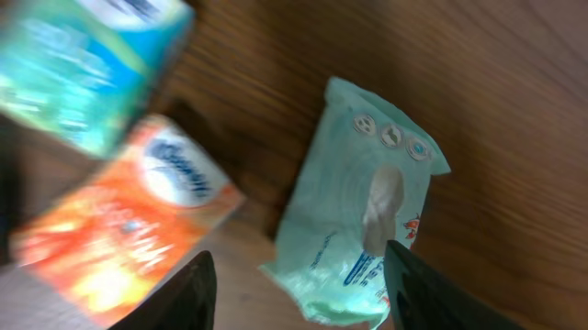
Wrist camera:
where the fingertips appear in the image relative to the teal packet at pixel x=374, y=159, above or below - below
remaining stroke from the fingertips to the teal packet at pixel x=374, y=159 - 6.0 cm
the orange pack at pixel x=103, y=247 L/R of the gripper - left
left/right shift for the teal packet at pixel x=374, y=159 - 4.0 cm right
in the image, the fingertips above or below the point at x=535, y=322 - above
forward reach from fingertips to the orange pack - 1.7 cm
